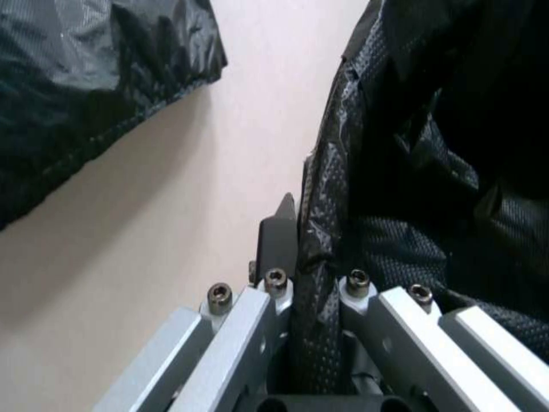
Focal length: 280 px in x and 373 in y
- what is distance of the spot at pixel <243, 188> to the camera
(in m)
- 0.46 metres
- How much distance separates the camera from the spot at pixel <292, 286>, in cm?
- 10 centimetres
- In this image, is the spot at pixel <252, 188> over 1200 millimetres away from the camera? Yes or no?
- no
